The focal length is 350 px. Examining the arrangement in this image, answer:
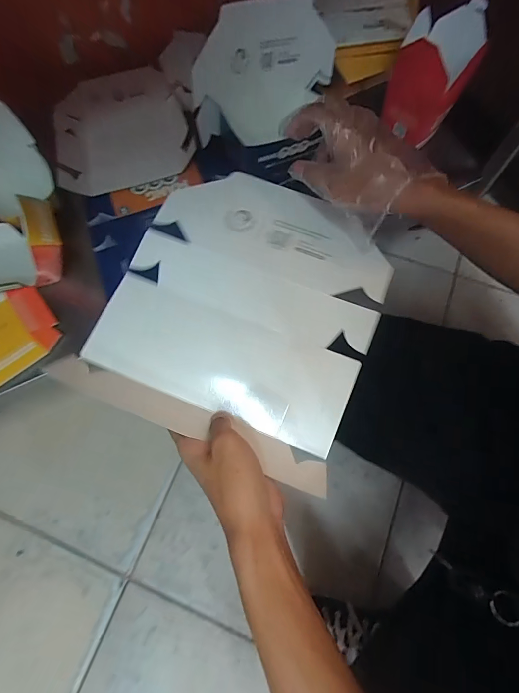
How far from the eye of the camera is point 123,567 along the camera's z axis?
0.61 m

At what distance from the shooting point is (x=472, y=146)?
0.63 m

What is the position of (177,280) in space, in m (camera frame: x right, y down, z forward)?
(-0.095, -0.076, 0.405)

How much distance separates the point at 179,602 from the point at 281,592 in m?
0.46

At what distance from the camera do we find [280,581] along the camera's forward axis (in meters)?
0.24

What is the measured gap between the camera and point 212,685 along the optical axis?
547 mm

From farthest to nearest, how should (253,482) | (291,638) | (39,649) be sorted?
(39,649) > (253,482) > (291,638)

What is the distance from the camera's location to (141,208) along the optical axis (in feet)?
2.04

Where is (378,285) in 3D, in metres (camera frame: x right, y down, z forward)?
(0.131, -0.067, 0.386)

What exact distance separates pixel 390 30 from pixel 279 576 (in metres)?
0.80

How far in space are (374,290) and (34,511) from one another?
683 mm

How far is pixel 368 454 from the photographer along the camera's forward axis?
0.47 meters

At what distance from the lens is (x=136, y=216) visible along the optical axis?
0.62 m

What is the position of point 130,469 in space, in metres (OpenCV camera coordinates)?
(-0.239, 0.227, 0.647)

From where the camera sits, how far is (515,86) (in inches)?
22.03

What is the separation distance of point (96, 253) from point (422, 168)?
0.52m

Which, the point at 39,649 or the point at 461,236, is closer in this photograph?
the point at 461,236

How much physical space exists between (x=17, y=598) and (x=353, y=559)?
1.875 feet

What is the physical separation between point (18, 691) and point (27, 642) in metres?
0.06

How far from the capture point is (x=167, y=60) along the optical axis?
25.69 inches

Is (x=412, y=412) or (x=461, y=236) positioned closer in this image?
(x=461, y=236)

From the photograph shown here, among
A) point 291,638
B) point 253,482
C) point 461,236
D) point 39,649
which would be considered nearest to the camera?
point 291,638
